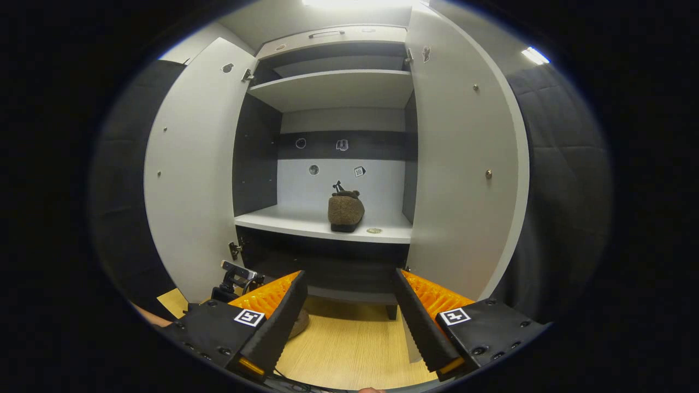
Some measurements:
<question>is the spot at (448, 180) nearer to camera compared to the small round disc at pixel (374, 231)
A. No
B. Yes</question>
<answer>B</answer>
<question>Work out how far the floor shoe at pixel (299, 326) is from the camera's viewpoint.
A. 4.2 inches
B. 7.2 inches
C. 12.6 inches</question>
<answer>C</answer>
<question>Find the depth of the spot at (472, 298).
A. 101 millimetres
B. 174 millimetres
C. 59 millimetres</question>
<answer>A</answer>
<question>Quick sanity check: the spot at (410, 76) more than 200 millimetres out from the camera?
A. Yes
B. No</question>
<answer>A</answer>
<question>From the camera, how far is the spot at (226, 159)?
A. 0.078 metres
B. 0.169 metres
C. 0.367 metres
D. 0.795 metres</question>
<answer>C</answer>
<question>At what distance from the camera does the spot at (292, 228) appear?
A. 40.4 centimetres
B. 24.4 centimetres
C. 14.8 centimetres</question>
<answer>A</answer>
